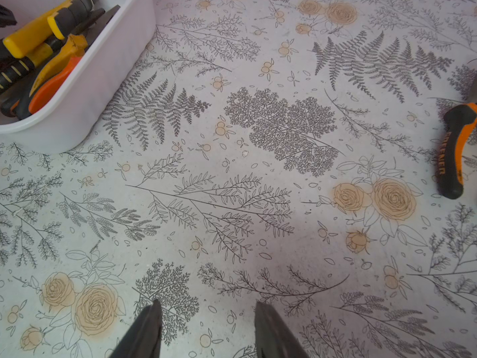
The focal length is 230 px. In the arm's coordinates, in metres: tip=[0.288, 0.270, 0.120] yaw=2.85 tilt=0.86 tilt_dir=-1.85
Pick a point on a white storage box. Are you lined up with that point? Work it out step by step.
White storage box: at (57, 127)
Where the gripper would land if lowered straight down: (208, 307)
Error right in the picture ≈ -0.136 m
Error up in the picture ≈ 0.139 m
Picture right, in the arm's axes = (cos(yaw), sin(yaw)) = (cos(2.85), sin(2.85)) = (-0.958, 0.287)
Picture up, in the arm's axes = (-sin(yaw), cos(yaw)) = (-0.287, -0.958)
Move = error right × picture right + error up × picture up = -0.136 × (-0.958, 0.287) + 0.139 × (-0.287, -0.958) = (0.090, -0.172) m
New position = tip + move = (0.288, 0.270) + (0.090, -0.172) = (0.378, 0.098) m
Length of the move = √(0.090² + (-0.172)²) = 0.194 m
Lined up (within 0.02 m)? 0.194 ≥ 0.02, so no
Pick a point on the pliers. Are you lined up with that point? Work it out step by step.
Pliers: at (462, 117)
Where the gripper would land if lowered straight down: (208, 307)
Error right in the picture ≈ 0.244 m
Error up in the picture ≈ 0.156 m
Picture right, in the arm's axes = (cos(yaw), sin(yaw)) = (cos(2.85), sin(2.85)) = (-0.958, 0.287)
Picture up, in the arm's axes = (-sin(yaw), cos(yaw)) = (-0.287, -0.958)
Move = error right × picture right + error up × picture up = 0.244 × (-0.958, 0.287) + 0.156 × (-0.287, -0.958) = (-0.279, -0.079) m
New position = tip + move = (0.288, 0.270) + (-0.279, -0.079) = (0.009, 0.191) m
Length of the move = √((-0.279)² + (-0.079)²) = 0.290 m
Lined up (within 0.02 m)? 0.290 ≥ 0.02, so no
